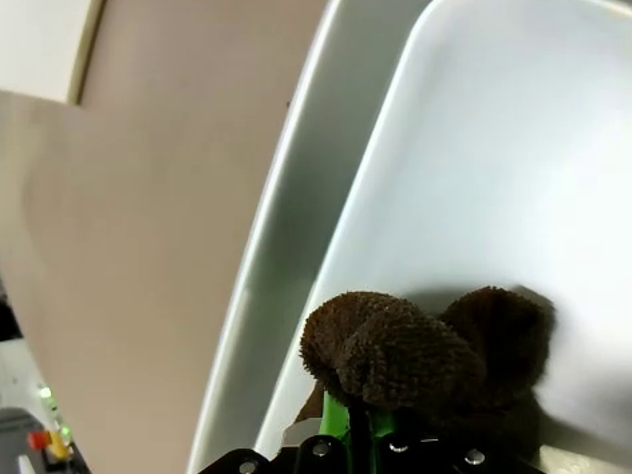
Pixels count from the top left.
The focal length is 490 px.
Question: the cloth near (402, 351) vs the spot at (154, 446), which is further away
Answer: Given the cloth near (402, 351) and the spot at (154, 446), the farther one from the lens is the spot at (154, 446).

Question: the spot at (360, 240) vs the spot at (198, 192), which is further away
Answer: Given the spot at (360, 240) and the spot at (198, 192), the farther one from the lens is the spot at (198, 192).

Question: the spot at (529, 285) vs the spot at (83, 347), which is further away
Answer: Given the spot at (529, 285) and the spot at (83, 347), the farther one from the lens is the spot at (83, 347).

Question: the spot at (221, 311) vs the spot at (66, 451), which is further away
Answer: Given the spot at (221, 311) and the spot at (66, 451), the farther one from the lens is the spot at (66, 451).

